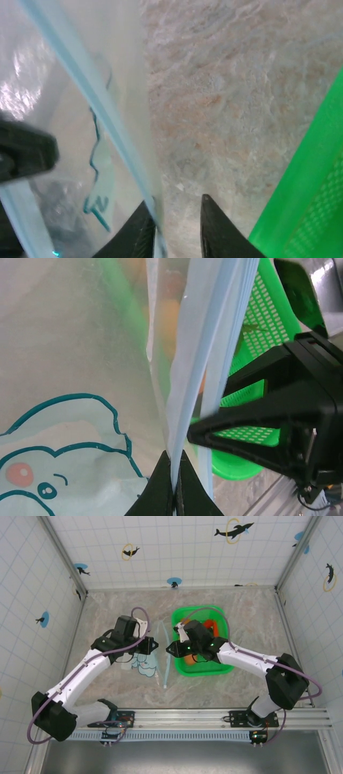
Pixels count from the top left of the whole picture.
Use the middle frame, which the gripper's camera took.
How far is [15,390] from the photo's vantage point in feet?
0.74

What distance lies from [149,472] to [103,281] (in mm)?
272

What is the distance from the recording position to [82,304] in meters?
0.28

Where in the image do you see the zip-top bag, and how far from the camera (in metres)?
(64, 365), 0.254 metres

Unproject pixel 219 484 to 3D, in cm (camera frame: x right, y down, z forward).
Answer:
(7.5, 14.9, 32.4)

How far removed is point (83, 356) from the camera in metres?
0.27

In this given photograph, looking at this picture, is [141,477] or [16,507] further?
[141,477]

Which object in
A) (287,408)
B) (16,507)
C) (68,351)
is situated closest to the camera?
(287,408)

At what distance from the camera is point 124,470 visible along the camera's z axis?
26.5 centimetres

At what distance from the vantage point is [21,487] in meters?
0.21

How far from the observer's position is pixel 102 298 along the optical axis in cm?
29.2

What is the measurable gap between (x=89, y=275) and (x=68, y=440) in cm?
22.1

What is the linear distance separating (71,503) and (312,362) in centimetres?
26.6

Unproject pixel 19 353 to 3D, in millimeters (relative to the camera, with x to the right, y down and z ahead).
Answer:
(-171, -38, 234)

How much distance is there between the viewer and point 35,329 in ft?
0.81

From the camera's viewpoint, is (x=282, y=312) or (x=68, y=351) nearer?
(x=68, y=351)

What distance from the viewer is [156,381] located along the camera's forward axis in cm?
29.2
